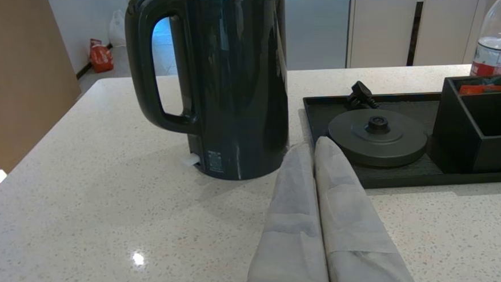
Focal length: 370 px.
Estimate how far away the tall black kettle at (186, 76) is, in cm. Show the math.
Actual size: about 17.3 cm
Edge pixels: (132, 78), (286, 74)
Size in pixels = sqrt((286 - 132)^2 + (78 - 74)^2) = 154 px
Depth = focal length * actual size / size in pixels = 370 * 17.3 / 154 = 41.6 cm
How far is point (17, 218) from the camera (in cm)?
43.7
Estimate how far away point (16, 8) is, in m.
2.14
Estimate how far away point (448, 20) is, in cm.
189.5
